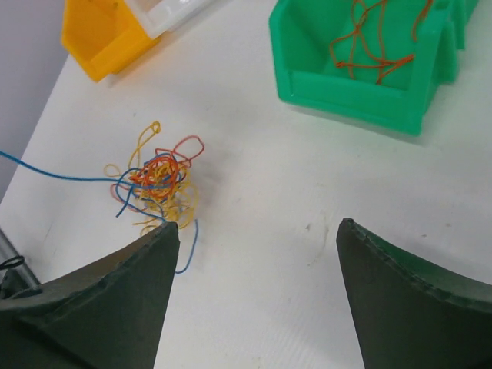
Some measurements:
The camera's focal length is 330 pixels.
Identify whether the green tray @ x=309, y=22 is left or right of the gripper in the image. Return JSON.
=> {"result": "right"}
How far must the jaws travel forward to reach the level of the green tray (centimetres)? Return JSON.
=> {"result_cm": 18.9}
